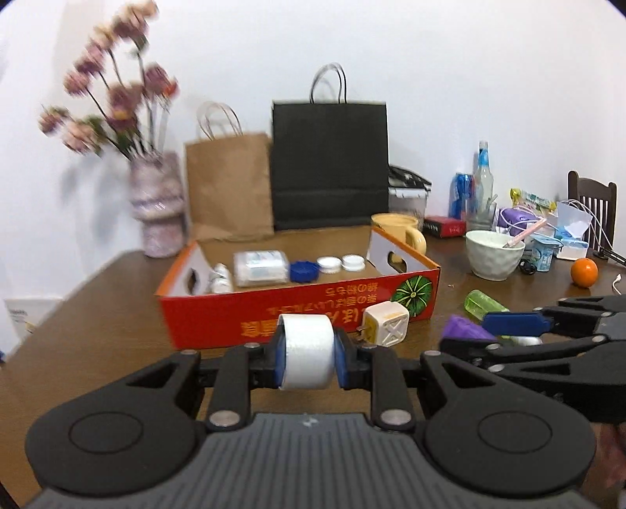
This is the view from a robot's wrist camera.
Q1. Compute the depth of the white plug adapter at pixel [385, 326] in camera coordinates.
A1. Roughly 29.4 cm.

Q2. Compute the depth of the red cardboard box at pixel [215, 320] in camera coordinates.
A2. Roughly 29.6 cm.

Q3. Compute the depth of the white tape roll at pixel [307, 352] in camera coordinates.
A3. Roughly 12.6 cm.

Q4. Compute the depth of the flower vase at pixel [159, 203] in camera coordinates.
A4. Roughly 57.4 cm.

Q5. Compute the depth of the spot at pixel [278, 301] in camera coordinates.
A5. Roughly 30.2 cm.

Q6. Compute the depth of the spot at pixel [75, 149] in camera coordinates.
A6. Roughly 41.4 cm.

